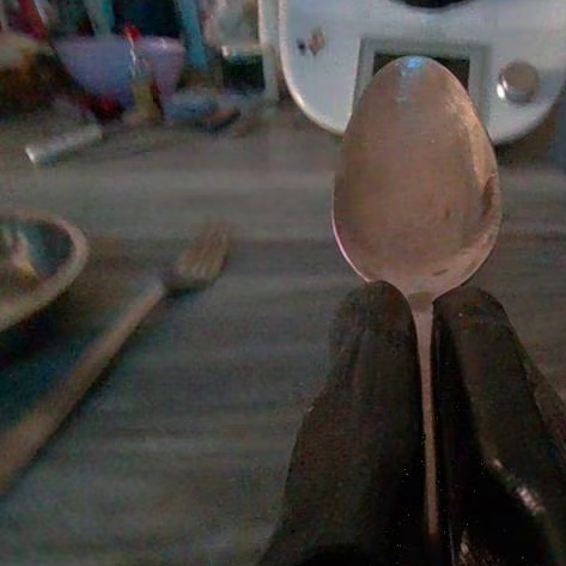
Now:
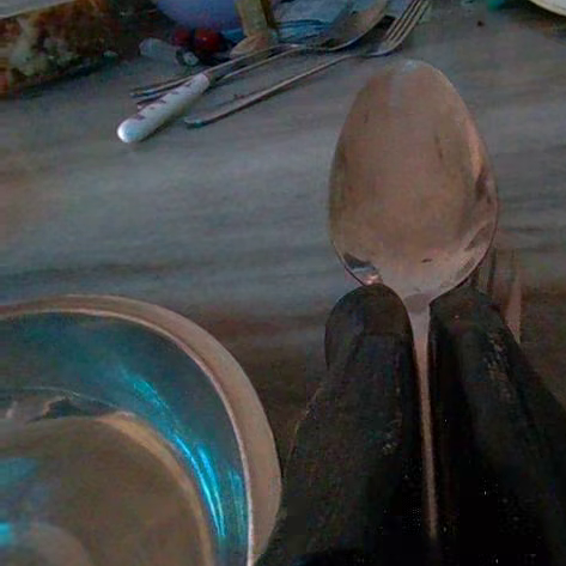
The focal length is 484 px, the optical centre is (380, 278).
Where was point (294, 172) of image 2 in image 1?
[148, 192]
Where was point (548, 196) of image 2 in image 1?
[272, 215]
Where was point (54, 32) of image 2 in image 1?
out of view
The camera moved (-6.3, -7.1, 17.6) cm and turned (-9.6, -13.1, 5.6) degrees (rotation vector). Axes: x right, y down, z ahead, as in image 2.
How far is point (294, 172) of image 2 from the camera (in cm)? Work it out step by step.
In image 1: (148, 192)
Lens distortion: small
With the camera's turn undone = (148, 192) rotated by (9.6, 13.1, -5.6) degrees = (256, 133)
Parallax in y = 133 - 172 = -39 px
Pixels from centre = 133 - 278 = -145 px
Depth = (focal length · move down - pixels from centre · move ahead) / parallax = (484 · (-7.1) - (-145) · 17.6) / (-39) = (-3436.4 - (-2552)) / (-39) = -884.4 / (-39) = 22.7 cm
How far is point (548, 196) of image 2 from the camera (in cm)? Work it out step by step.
In image 1: (272, 215)
Lens distortion: small
With the camera's turn undone = (272, 215) rotated by (9.6, 13.1, -5.6) degrees = (373, 138)
Parallax in x = 373 - 548 = -175 px
Pixels from centre = 373 - 380 = -7 px
Depth = (focal length · move right - pixels from centre · move ahead) / parallax = (484 · (-6.3) - (-7) · 17.6) / (-175) = (-3049.2 - (-123.2)) / (-175) = -2926 / (-175) = 16.7 cm
